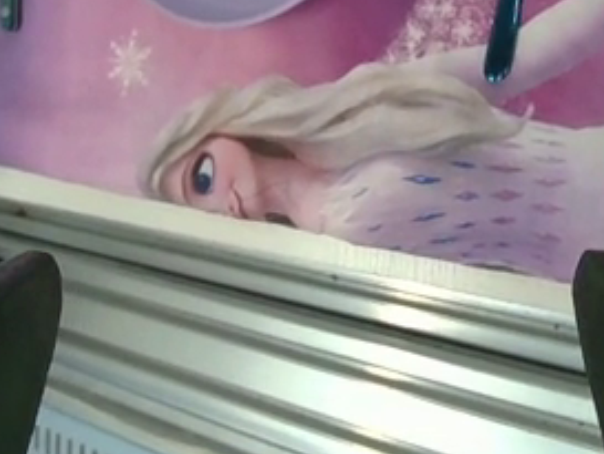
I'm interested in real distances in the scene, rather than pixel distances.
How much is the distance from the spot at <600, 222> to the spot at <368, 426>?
14.2 cm
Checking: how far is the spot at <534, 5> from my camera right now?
32.8 cm
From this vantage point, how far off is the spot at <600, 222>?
31.9 cm
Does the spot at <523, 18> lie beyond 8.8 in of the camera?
Yes
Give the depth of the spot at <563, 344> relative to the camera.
33.2 cm
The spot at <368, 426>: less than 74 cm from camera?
Yes
